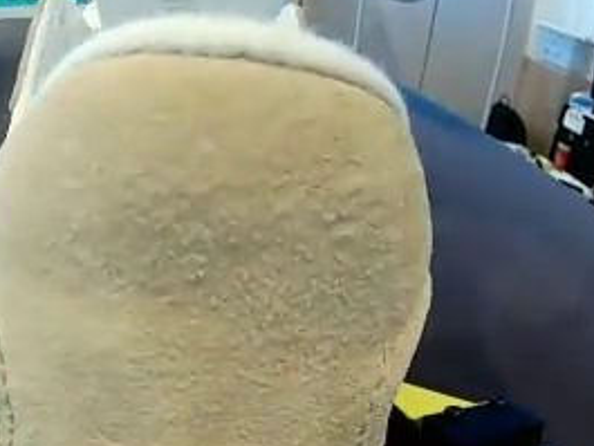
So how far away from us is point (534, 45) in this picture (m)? About 2.67 metres
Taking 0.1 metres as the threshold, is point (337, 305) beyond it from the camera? No
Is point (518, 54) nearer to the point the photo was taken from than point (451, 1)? No
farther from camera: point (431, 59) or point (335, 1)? Point (431, 59)
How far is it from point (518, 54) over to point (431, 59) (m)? About 0.74 metres
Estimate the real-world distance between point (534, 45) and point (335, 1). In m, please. About 1.48 metres
